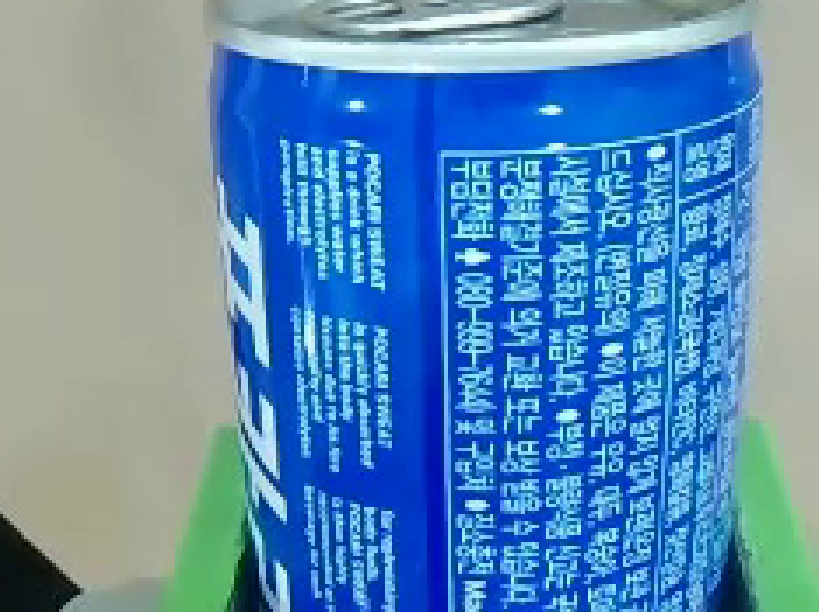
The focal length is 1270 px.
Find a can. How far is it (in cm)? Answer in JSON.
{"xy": [488, 148], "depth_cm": 9.7}
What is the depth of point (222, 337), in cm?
44.5
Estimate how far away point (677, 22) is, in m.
0.099
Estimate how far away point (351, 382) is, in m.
0.104
